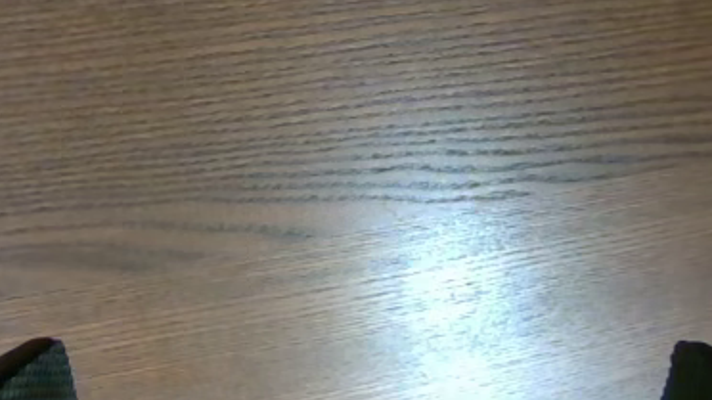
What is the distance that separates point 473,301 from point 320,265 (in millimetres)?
61

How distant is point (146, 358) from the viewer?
0.711ft

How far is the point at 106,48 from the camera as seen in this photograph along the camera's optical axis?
16.6cm

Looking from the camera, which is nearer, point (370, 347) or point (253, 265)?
point (253, 265)

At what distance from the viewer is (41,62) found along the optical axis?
16.5 cm

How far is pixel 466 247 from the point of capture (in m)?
0.221

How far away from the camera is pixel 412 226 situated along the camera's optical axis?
212 millimetres

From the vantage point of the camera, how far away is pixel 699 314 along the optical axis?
0.261m

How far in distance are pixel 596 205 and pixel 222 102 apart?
0.447 ft

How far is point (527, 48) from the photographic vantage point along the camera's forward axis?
190 mm

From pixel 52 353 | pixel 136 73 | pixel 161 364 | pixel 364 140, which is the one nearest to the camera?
pixel 52 353

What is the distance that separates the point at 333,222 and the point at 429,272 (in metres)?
0.042

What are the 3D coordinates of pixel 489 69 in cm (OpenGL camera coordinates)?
(4.2, 4.1, -19.1)

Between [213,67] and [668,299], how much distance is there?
7.87 inches

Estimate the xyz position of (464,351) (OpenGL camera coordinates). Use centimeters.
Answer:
(4.2, -5.7, -24.3)

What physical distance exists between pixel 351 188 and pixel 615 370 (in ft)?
0.486

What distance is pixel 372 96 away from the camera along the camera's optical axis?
0.616 feet

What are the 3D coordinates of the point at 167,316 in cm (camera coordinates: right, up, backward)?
(-6.2, -3.8, -21.0)

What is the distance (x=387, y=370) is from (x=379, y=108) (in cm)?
10.5

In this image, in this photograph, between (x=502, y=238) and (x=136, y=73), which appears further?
(x=502, y=238)

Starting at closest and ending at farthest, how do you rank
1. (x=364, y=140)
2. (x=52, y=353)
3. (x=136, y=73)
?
(x=52, y=353) < (x=136, y=73) < (x=364, y=140)

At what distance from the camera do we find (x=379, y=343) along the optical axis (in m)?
0.234

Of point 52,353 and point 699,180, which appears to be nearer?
point 52,353
